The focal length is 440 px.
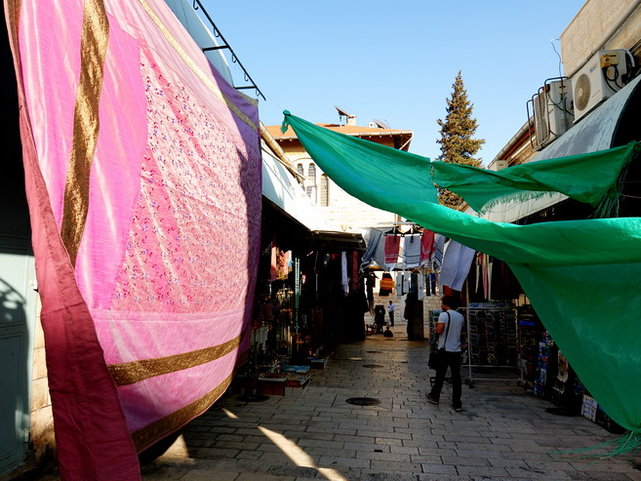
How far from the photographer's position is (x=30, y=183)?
1.86 meters

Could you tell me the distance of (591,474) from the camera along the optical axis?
5014 millimetres

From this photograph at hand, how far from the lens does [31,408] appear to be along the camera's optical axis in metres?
4.59

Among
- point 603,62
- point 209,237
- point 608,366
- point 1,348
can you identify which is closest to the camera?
point 608,366

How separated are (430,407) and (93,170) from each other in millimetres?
7343

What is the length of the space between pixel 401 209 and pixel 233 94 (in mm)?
2457

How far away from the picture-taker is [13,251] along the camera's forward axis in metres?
4.35

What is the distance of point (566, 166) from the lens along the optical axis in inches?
151

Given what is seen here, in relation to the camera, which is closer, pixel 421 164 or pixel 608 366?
pixel 608 366

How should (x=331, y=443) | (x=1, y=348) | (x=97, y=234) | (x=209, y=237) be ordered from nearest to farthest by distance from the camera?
(x=97, y=234)
(x=209, y=237)
(x=1, y=348)
(x=331, y=443)

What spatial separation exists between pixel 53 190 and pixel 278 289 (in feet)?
28.9

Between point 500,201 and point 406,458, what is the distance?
3295 mm

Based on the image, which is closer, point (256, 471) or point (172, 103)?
point (172, 103)

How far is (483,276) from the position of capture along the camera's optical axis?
12.3m

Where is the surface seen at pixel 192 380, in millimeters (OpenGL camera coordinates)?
(-894, -982, -3106)

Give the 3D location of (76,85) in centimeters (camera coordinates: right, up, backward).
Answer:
(-119, 76, -214)

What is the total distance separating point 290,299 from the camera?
11.7 meters

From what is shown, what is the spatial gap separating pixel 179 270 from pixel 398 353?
12339 millimetres

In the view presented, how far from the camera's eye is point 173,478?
4693mm

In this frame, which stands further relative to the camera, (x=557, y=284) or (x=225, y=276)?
(x=225, y=276)

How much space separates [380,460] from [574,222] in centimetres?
396

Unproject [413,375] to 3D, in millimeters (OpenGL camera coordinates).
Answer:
(2256, -3277, -10847)

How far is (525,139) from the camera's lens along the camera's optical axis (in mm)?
11488
